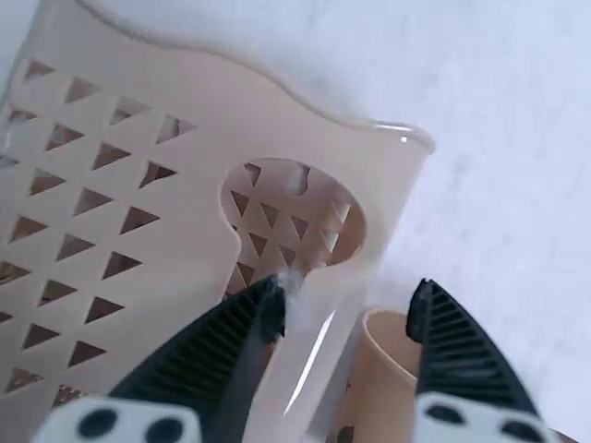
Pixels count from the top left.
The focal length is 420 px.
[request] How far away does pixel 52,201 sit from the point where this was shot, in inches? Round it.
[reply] It's about 6 inches away.
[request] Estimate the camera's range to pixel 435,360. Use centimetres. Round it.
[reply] It's about 10 centimetres away.
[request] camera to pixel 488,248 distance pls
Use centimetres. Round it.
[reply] About 21 centimetres.
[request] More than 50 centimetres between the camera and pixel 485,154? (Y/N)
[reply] N
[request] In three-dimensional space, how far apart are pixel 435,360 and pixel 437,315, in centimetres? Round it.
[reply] About 2 centimetres, straight-line.
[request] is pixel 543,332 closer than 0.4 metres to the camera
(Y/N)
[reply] Y
